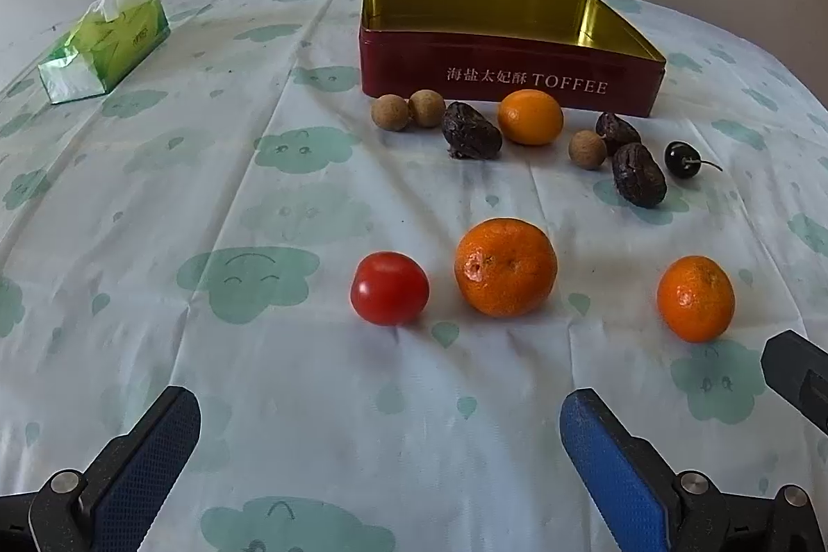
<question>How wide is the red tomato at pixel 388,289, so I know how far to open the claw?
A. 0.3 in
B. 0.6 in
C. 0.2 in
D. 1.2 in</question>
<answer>D</answer>
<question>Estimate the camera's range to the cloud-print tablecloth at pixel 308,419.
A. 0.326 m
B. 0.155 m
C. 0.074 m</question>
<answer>B</answer>
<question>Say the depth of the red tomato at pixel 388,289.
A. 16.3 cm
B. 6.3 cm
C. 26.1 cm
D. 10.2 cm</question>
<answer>A</answer>
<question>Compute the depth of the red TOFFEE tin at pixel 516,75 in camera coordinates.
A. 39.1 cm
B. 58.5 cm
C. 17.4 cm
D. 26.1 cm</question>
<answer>D</answer>
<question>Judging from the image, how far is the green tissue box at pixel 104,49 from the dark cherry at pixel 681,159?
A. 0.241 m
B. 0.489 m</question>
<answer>B</answer>
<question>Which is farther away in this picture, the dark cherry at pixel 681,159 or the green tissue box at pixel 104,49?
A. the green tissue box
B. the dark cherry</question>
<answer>A</answer>
